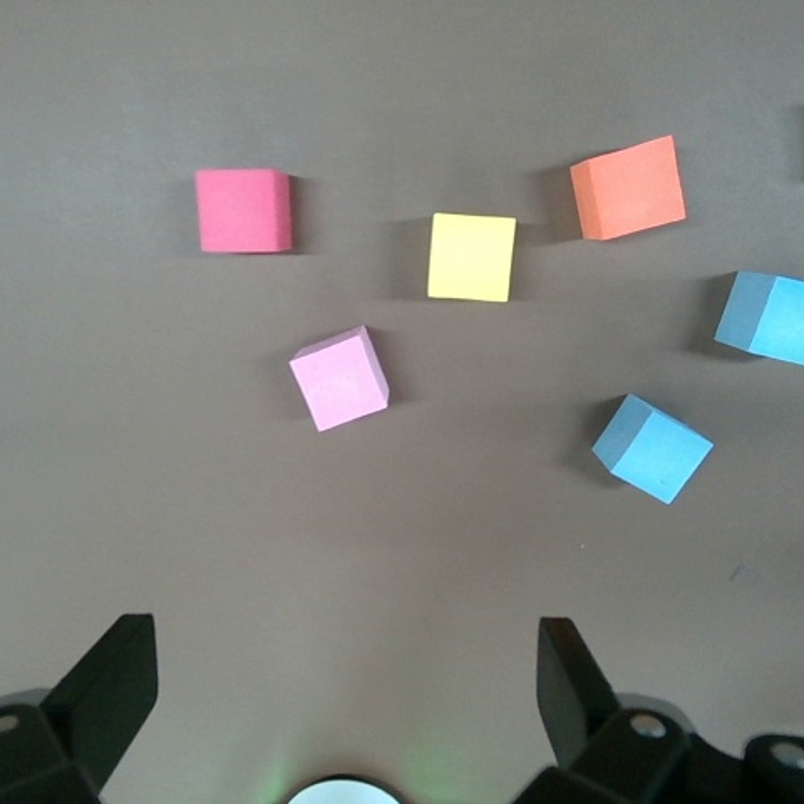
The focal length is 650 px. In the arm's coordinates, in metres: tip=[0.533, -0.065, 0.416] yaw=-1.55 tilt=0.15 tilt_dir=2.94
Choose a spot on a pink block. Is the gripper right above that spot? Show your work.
Pink block: pixel (339, 372)
Going straight down, the gripper lands at: (390, 369)
Gap right in the image ≈ -0.040 m
Gap up in the image ≈ 0.008 m
Image right, in the arm's axes = (cos(yaw), sin(yaw)) = (cos(-1.55), sin(-1.55)) = (0.021, -1.000)
Image up, in the arm's axes = (-sin(yaw), cos(yaw)) = (1.000, 0.021)
Move = gap right × image right + gap up × image up = -0.040 × (0.021, -1.000) + 0.008 × (1.000, 0.021) = (0.007, 0.040) m
Target = tip + move = (0.533, -0.065) + (0.007, 0.040) = (0.540, -0.025) m
Distance to move = √(0.007² + 0.040²) = 0.041 m
Lined up (within 0.02 m)? 0.041 ≥ 0.02, so no
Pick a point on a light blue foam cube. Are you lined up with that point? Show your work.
Light blue foam cube: pixel (652, 451)
Going straight down, the gripper lands at: (390, 369)
Gap right in the image ≈ 0.213 m
Gap up in the image ≈ -0.059 m
Image right, in the arm's axes = (cos(yaw), sin(yaw)) = (cos(-1.55), sin(-1.55)) = (0.021, -1.000)
Image up, in the arm's axes = (-sin(yaw), cos(yaw)) = (1.000, 0.021)
Move = gap right × image right + gap up × image up = 0.213 × (0.021, -1.000) + (-0.059) × (1.000, 0.021) = (-0.055, -0.214) m
Target = tip + move = (0.533, -0.065) + (-0.055, -0.214) = (0.478, -0.279) m
Distance to move = √((-0.055)² + (-0.214)²) = 0.221 m
Lined up (within 0.02 m)? 0.221 ≥ 0.02, so no
